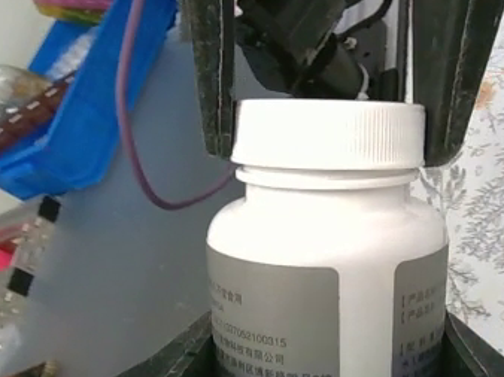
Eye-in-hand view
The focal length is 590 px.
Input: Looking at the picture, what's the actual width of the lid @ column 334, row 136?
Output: about 1 cm
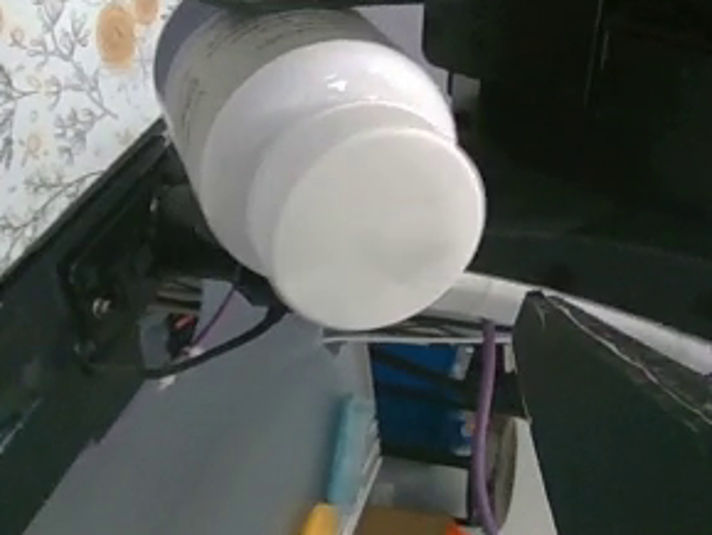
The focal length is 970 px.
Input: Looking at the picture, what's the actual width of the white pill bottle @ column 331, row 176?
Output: about 5 cm
